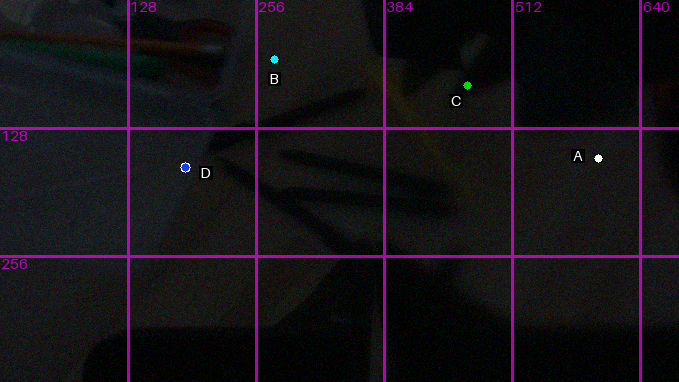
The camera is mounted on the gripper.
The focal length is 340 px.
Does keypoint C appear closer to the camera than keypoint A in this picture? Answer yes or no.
yes
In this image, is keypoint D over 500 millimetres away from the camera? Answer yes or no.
no
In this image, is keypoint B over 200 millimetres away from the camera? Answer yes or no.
yes
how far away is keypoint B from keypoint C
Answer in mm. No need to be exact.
approximately 178 millimetres
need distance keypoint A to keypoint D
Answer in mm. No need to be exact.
approximately 408 millimetres
